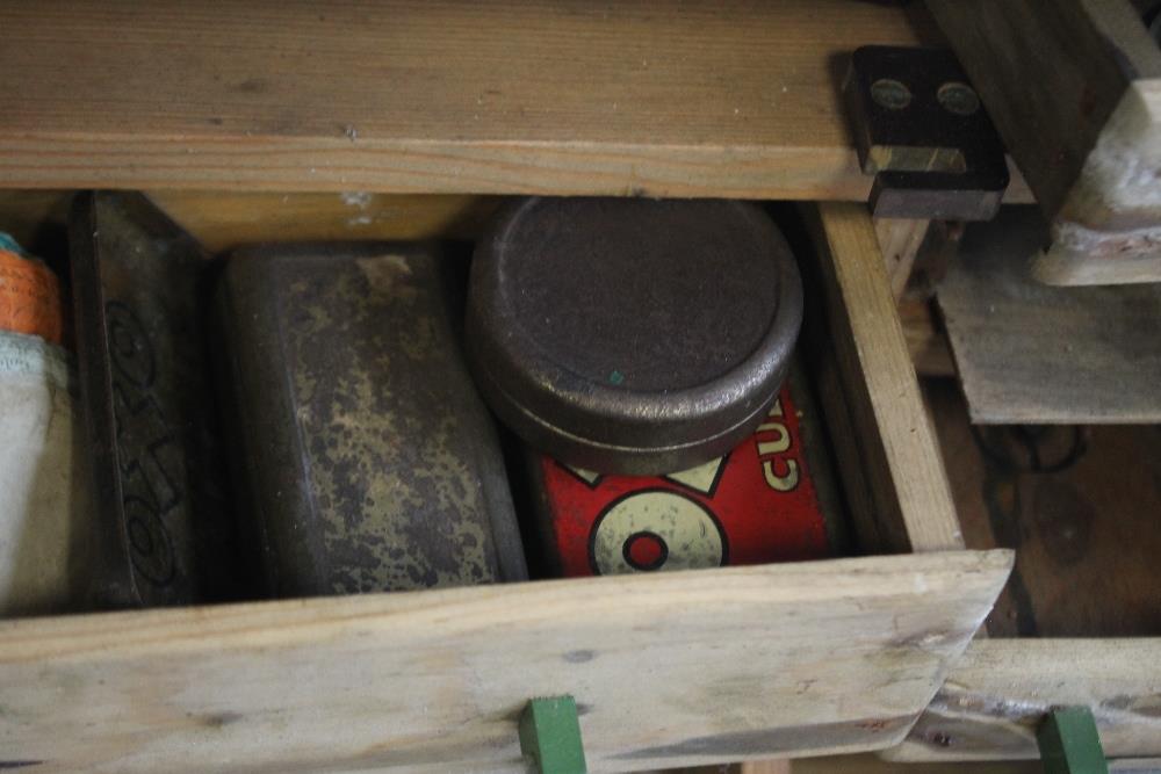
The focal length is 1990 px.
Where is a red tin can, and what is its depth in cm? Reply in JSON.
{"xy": [698, 505], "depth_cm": 53.9}
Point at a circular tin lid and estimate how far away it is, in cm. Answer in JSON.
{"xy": [632, 327], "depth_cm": 52.0}
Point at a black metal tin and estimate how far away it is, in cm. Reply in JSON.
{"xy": [149, 407], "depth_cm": 52.9}
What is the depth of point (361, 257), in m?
0.559
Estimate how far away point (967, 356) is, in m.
0.570
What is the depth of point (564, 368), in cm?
51.1
